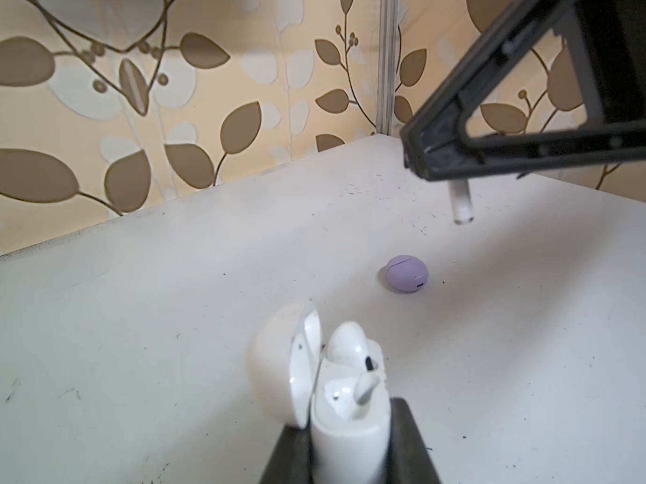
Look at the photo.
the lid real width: 1.9 centimetres
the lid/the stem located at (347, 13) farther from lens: The stem
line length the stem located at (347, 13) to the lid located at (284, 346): 82.1 centimetres
